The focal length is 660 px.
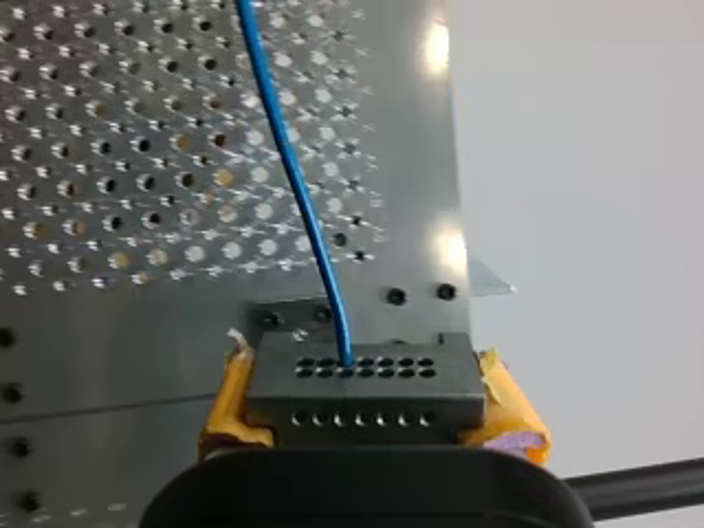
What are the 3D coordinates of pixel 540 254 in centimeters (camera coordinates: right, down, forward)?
(12.1, -0.6, 42.5)

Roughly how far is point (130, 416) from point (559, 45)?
1.100 feet

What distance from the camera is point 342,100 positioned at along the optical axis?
1.205ft

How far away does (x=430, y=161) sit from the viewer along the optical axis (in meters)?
0.376

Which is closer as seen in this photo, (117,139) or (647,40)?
(117,139)

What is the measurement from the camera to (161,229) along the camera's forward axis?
0.359 metres

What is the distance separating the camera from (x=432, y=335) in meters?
0.381

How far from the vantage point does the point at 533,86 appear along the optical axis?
0.414 m

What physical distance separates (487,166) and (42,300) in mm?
268

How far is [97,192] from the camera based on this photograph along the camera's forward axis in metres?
0.354

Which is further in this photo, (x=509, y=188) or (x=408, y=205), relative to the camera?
(x=509, y=188)

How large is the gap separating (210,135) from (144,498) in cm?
20.3

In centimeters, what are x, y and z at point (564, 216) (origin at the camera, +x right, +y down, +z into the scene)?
(13.6, -3.0, 42.5)

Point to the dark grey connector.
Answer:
(366, 370)

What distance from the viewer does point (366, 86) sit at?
36.9 centimetres

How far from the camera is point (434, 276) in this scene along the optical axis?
0.379 meters

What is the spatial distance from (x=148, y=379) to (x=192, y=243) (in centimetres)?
7.9

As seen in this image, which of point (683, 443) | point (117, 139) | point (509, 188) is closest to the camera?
point (117, 139)

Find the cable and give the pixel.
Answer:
(291, 166)
